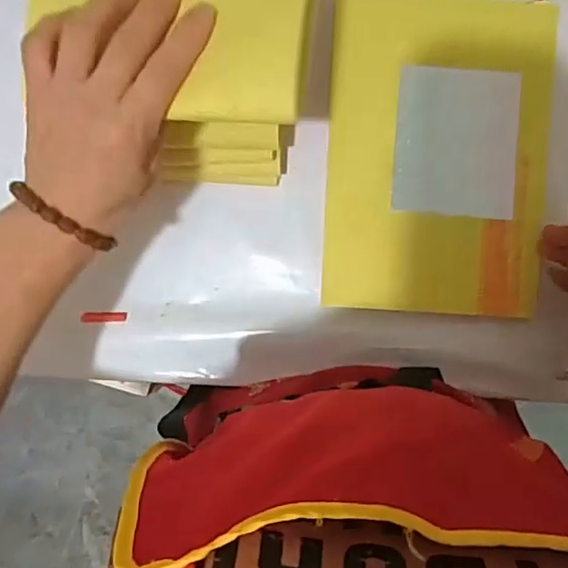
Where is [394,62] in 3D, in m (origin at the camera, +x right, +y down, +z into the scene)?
(0.078, -0.155, 0.409)

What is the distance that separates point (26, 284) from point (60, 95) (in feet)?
0.327

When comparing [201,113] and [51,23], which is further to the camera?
[201,113]

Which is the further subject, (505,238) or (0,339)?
(505,238)

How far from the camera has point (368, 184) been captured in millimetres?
422

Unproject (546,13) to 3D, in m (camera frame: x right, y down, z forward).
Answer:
(0.179, -0.184, 0.389)

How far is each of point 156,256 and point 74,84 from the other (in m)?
0.158

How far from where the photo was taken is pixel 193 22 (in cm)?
30.9

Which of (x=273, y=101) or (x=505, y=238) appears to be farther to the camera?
(x=505, y=238)

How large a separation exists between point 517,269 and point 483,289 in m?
0.028

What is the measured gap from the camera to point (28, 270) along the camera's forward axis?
1.060 ft

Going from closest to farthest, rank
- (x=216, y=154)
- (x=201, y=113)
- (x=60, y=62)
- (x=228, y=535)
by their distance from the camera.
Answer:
(x=228, y=535)
(x=60, y=62)
(x=201, y=113)
(x=216, y=154)

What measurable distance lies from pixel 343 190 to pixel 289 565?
11.56 inches

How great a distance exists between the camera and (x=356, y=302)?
424 millimetres

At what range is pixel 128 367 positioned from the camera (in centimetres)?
44.9

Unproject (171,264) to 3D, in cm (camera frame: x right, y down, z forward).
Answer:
(-8.4, -1.5, 44.8)

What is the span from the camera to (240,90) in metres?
0.362

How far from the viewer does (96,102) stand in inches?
12.15

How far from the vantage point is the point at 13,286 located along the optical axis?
0.319 m

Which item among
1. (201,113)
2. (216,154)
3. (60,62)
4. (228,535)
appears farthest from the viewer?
(216,154)

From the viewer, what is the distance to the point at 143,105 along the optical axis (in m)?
0.306

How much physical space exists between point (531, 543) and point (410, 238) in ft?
0.855

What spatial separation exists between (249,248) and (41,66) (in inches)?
7.27
